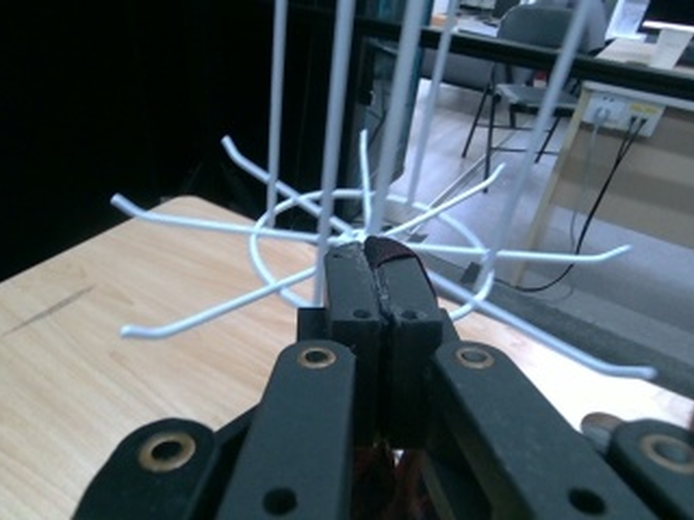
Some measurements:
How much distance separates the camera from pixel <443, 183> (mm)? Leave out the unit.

2282

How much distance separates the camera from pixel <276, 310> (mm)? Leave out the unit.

454

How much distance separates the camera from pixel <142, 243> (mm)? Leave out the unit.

524

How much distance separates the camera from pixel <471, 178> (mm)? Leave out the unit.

2350

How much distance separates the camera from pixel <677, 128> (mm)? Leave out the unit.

1198

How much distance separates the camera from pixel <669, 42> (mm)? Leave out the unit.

1232

